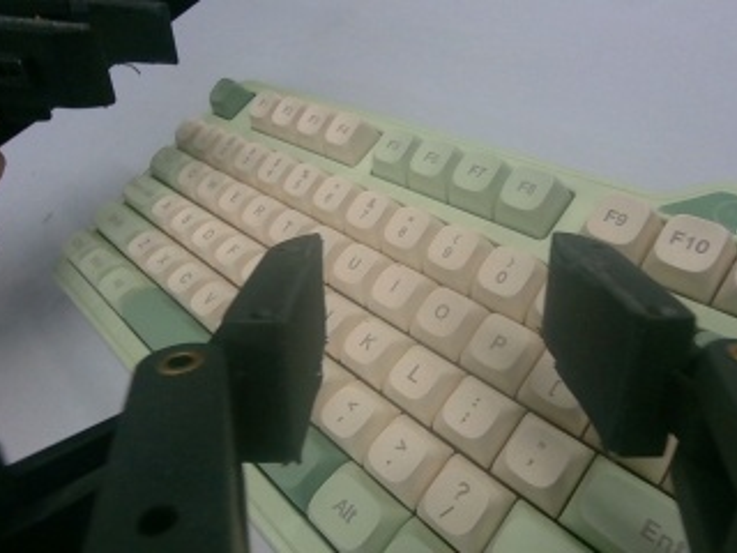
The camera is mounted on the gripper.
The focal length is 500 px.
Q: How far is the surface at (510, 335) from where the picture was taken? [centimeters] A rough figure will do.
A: 13 cm
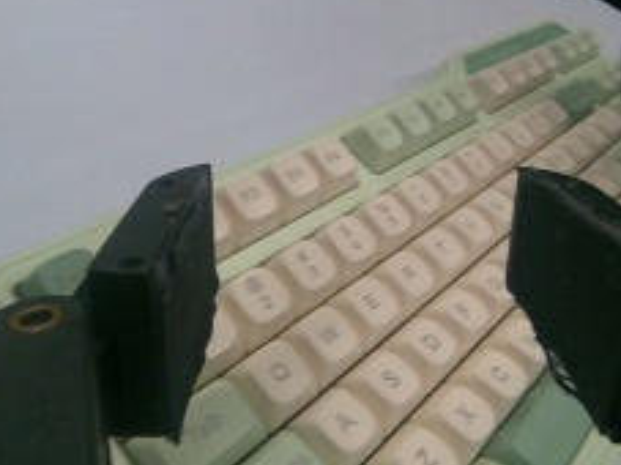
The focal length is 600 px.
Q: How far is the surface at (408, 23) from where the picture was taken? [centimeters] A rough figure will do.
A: 38 cm
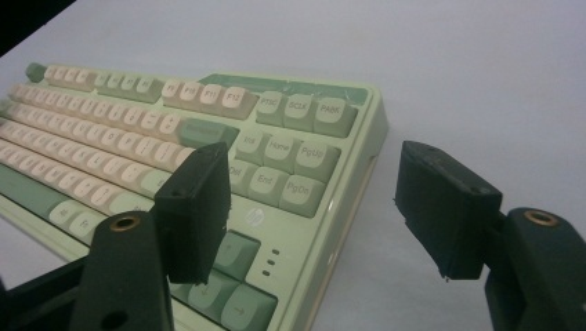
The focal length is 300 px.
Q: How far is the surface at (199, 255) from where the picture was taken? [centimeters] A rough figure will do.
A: 7 cm
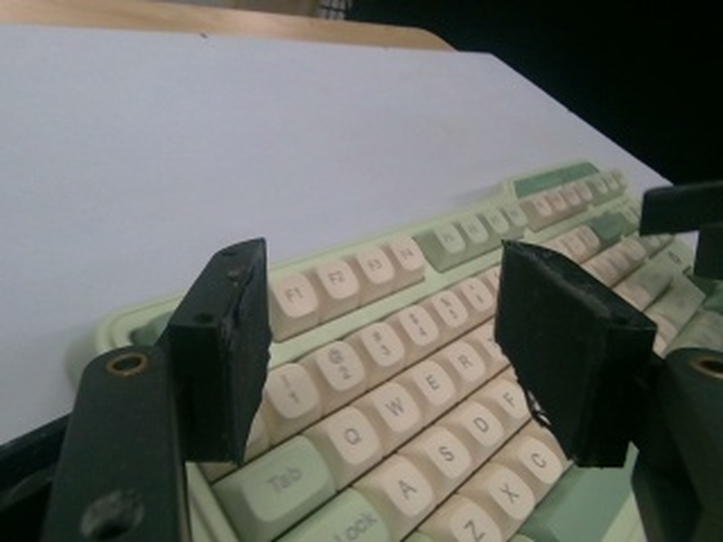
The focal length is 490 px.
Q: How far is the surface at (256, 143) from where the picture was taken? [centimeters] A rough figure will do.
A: 28 cm
